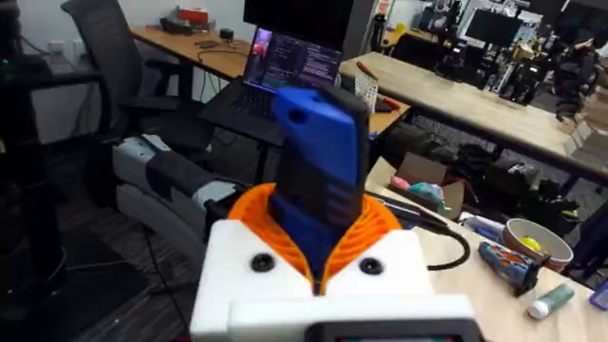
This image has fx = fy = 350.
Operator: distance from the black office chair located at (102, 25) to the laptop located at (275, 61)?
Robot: approximately 81.2 cm
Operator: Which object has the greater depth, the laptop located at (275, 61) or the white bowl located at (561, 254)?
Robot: the laptop
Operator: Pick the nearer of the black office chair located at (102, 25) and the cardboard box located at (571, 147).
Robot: the black office chair
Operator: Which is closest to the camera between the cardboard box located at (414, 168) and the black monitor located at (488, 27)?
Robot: the cardboard box
